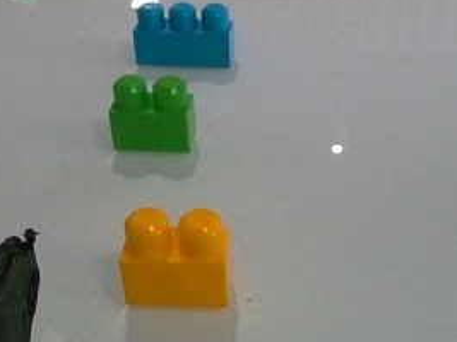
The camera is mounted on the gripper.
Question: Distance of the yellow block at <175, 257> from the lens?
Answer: 15.8 inches.

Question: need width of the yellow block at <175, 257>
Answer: 2.6 inches.

